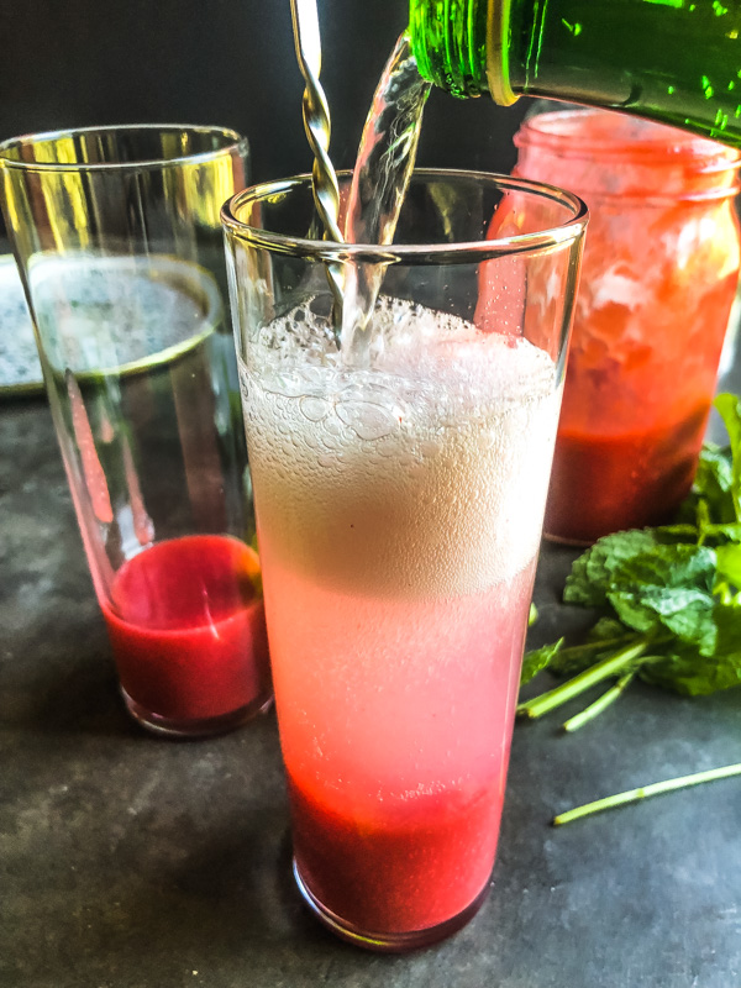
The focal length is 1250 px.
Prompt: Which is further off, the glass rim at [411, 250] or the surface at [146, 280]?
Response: The surface at [146, 280] is more distant.

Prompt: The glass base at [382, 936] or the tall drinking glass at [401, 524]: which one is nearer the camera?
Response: It looks like the tall drinking glass is nearer.

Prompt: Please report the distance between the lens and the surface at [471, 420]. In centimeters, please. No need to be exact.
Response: Approximately 24 centimeters.

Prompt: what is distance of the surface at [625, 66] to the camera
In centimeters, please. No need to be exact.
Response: It's about 25 centimeters away.

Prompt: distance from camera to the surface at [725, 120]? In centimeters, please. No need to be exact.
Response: Approximately 25 centimeters.

